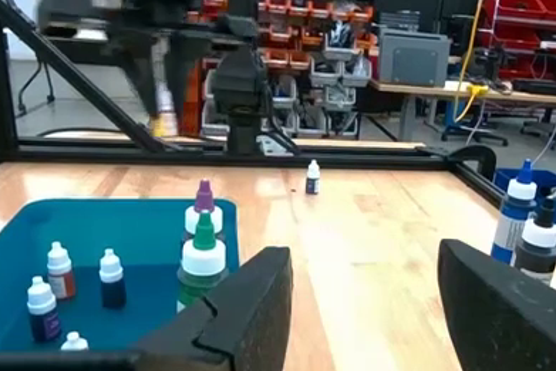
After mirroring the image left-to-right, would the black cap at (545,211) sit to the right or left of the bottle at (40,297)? left
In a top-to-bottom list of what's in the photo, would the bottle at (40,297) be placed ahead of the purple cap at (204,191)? no
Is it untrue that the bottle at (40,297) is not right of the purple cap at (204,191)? no
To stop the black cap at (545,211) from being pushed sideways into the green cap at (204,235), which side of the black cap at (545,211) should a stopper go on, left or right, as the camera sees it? left
